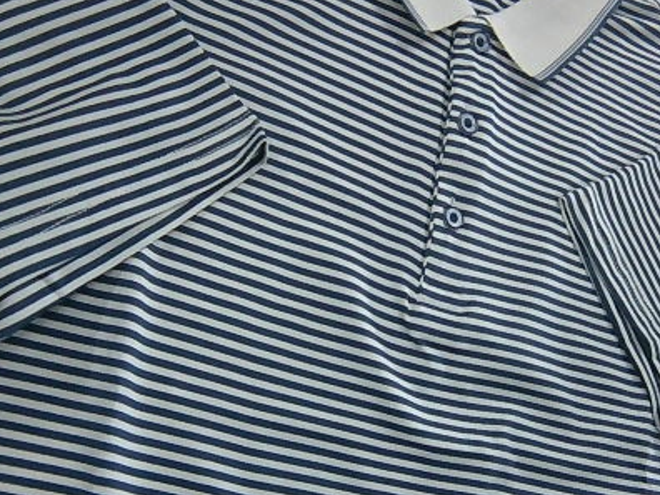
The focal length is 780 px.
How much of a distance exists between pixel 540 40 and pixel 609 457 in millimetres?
227

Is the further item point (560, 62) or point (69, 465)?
point (560, 62)

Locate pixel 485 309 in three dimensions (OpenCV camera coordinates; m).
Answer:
(0.077, 0.030, 0.376)

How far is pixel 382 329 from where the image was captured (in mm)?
355

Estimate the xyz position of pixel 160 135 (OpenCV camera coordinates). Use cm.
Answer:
(-7.0, -4.6, 33.5)

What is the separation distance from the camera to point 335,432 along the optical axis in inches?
13.17

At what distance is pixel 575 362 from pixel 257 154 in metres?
0.19

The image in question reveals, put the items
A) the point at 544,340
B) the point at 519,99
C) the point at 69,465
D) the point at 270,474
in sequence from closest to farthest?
1. the point at 69,465
2. the point at 270,474
3. the point at 544,340
4. the point at 519,99

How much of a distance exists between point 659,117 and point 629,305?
12.5cm

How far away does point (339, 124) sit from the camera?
1.222 ft

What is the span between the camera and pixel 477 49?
409mm

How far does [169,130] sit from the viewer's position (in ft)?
1.11

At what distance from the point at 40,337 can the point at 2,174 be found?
0.06 m

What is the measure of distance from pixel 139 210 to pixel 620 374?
0.26 m

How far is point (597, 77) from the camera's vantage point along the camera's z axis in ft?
1.46

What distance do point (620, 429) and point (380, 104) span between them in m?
0.21

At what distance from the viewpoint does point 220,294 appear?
33.1 cm

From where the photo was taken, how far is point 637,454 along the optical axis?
0.39 meters

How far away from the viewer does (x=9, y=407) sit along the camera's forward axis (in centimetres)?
29.0

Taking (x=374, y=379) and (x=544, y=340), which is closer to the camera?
(x=374, y=379)

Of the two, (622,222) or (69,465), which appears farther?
(622,222)

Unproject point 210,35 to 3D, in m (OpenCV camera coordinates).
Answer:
(-0.052, -0.094, 0.359)

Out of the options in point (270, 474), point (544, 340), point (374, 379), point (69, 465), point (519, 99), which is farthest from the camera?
point (519, 99)
